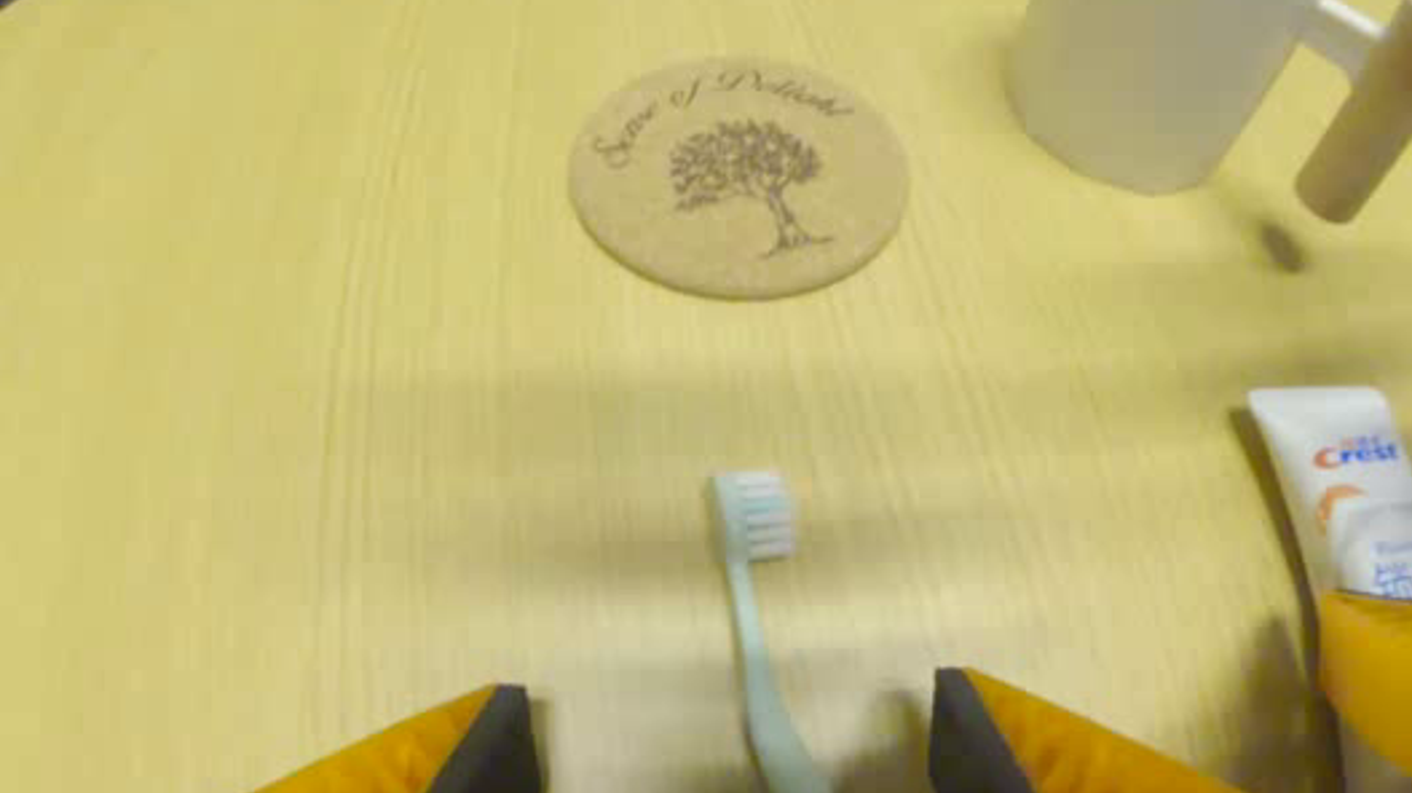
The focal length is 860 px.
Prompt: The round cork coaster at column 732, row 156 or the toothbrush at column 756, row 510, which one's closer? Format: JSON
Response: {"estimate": "toothbrush"}

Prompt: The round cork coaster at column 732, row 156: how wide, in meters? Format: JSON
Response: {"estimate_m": 0.080}

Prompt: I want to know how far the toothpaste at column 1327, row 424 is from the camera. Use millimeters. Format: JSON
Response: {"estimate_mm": 155}

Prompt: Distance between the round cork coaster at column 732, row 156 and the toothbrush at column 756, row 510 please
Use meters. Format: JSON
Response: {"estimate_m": 0.095}

